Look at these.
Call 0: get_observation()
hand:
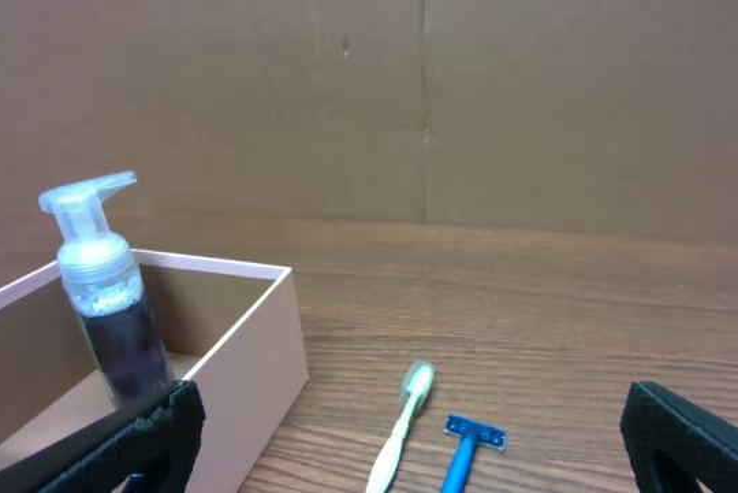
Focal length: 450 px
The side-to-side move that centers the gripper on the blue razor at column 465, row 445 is 37 millimetres right.
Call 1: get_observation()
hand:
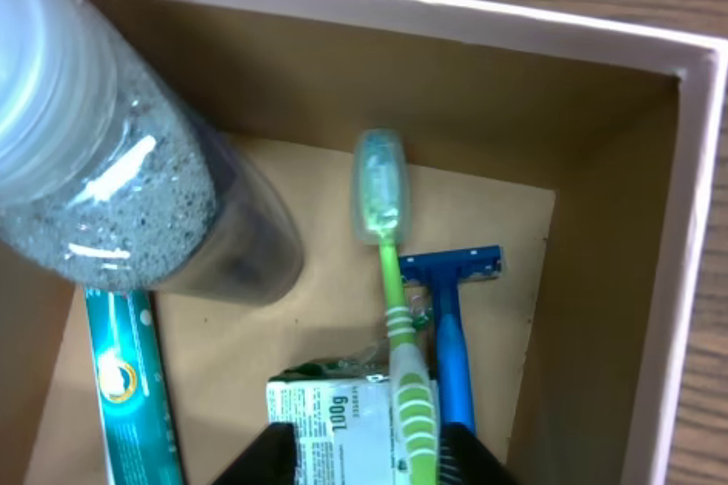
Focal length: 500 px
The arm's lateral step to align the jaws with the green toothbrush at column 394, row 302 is 12 millimetres right.
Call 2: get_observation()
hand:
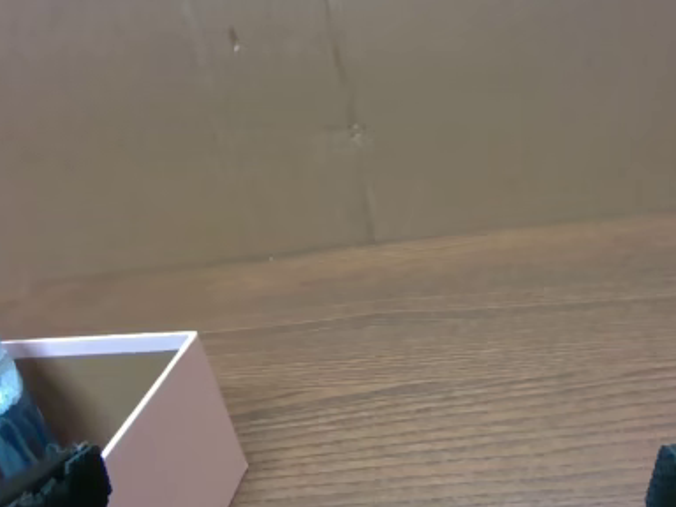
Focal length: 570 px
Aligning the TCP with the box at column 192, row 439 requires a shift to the left.
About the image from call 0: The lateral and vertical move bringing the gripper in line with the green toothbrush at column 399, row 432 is 5 millimetres left and 164 millimetres down.
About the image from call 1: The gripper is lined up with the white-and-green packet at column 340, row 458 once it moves 6 millimetres left and 49 millimetres down.
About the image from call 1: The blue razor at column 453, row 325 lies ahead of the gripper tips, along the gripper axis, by 75 millimetres.
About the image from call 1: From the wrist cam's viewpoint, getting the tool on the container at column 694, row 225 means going up.
